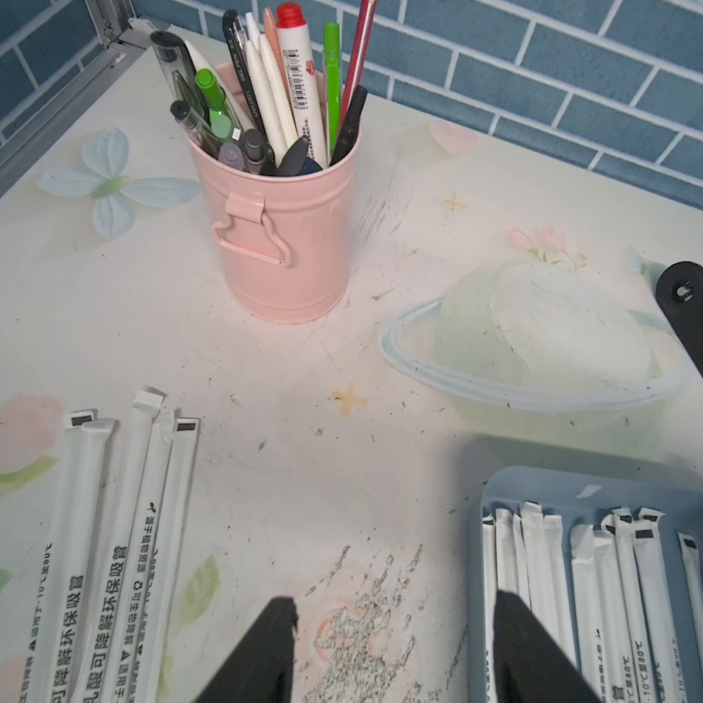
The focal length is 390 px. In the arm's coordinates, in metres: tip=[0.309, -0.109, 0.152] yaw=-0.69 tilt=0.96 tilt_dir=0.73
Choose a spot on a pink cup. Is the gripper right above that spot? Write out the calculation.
Pink cup: pixel (282, 221)
Where the gripper would land: (339, 595)
Error right in the picture ≈ -0.049 m
Error up in the picture ≈ 0.166 m
Picture right, in the arm's axes = (cos(yaw), sin(yaw)) = (cos(-0.69), sin(-0.69)) = (0.771, -0.637)
Picture up, in the arm's axes = (-sin(yaw), cos(yaw)) = (0.637, 0.771)
Move = error right * picture right + error up * picture up = -0.049 * (0.771, -0.637) + 0.166 * (0.637, 0.771) = (0.068, 0.159) m
Target = tip + move = (0.309, -0.109) + (0.068, 0.159) = (0.377, 0.050) m
Distance to move = sqrt(0.068^2 + 0.159^2) = 0.173 m
Lined up (within 0.02 m)? 0.173 >= 0.02, so no
